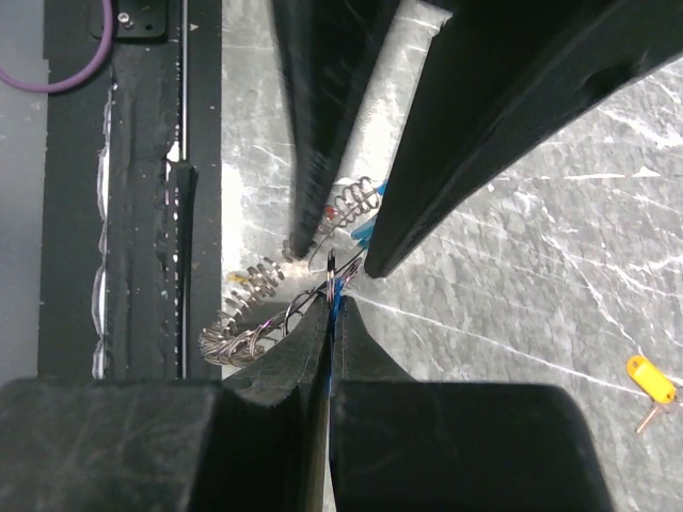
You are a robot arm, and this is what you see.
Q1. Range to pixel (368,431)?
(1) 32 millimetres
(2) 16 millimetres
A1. 1

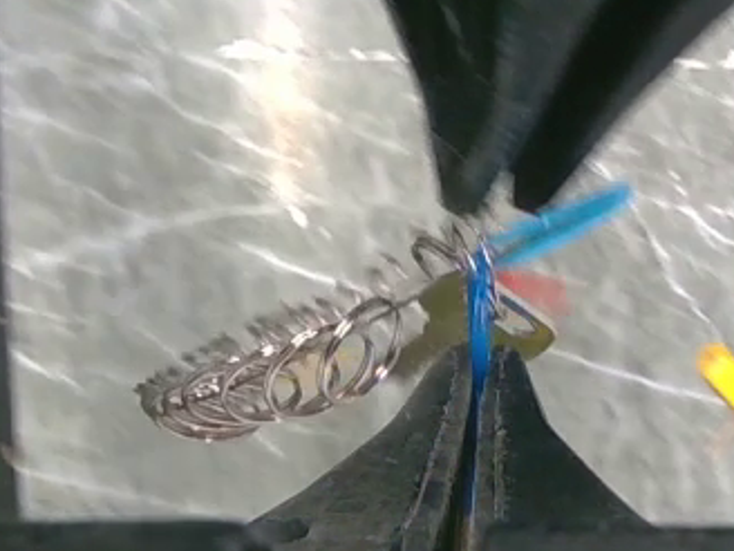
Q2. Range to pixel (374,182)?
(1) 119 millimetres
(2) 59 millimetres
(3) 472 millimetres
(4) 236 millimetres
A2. 3

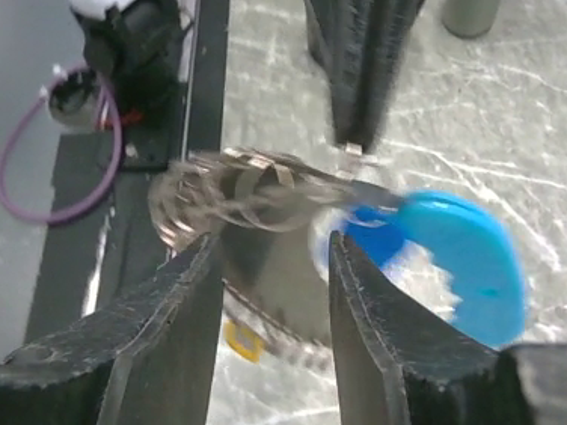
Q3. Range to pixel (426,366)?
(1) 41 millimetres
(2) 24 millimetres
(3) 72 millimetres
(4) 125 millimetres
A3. 3

